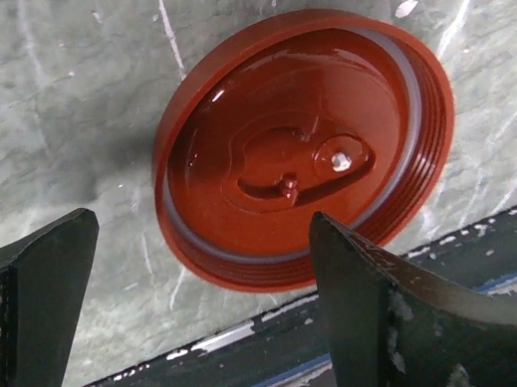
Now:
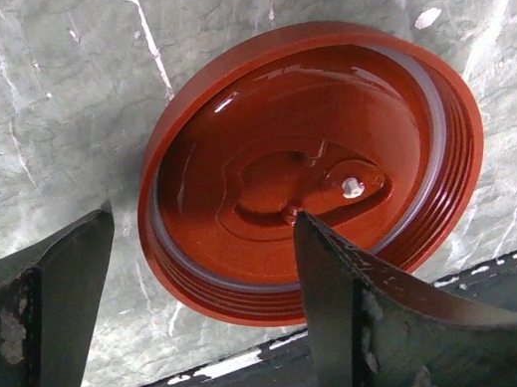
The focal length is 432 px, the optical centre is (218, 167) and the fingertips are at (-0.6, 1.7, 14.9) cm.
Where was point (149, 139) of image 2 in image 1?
[162, 117]
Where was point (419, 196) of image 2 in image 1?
[398, 169]
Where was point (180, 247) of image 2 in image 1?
[187, 221]
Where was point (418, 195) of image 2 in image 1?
[397, 168]
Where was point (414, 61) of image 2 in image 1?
[396, 45]
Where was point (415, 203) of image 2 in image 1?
[394, 176]
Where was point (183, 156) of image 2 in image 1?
[191, 133]
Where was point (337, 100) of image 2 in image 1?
[330, 80]
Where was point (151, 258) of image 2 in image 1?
[164, 229]
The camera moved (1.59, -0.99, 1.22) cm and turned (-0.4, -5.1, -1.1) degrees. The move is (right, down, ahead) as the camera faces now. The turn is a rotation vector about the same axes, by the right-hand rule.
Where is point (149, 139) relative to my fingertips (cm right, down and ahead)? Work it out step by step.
In image 1: (162, 117)
Lens distortion: small
Corrected for the turn = (162, 117) rotated by (0.4, 5.1, 1.1) degrees = (202, 114)
Disparity in x = 202 - 149 = 53 px
Pixels from centre = 202 - 218 = -16 px
Depth = (focal length × move right - pixels from centre × move ahead) / disparity = (432 × 1.59 - (-16) × 1.22) / 53 = (686.88 - (-19.52)) / 53 = 706.4 / 53 = 13.3 cm
Right of the camera = (x - centre x) × depth / focal length = (149 - 218) × 13.3 / 432 = -2.1 cm
Down from the camera = (y - centre y) × depth / focal length = (139 - 167) × 13.3 / 432 = -0.9 cm
Offset = (right, down, depth) - fingertips = (-2.1, -0.9, 13.3) - (-0.6, 1.7, 14.9) = (-1.5, -2.6, -1.6) cm
Between the fingers? no
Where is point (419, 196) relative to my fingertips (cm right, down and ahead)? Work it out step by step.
In image 1: (398, 169)
Lens distortion: small
Corrected for the turn = (398, 169) rotated by (0.4, 5.1, 1.1) degrees = (445, 170)
Disparity in x = 445 - 419 = 26 px
Pixels from centre = 445 - 218 = 227 px
Depth = (focal length × move right - pixels from centre × move ahead) / disparity = (432 × 1.59 - 227 × 1.22) / 26 = (686.88 - 276.94) / 26 = 409.94 / 26 = 15.8 cm
Right of the camera = (x - centre x) × depth / focal length = (419 - 218) × 15.8 / 432 = 7.4 cm
Down from the camera = (y - centre y) × depth / focal length = (196 - 167) × 15.8 / 432 = 1.1 cm
Offset = (right, down, depth) - fingertips = (7.4, 1.1, 15.8) - (-0.6, 1.7, 14.9) = (8.0, -0.6, 0.9) cm
Between the fingers? no
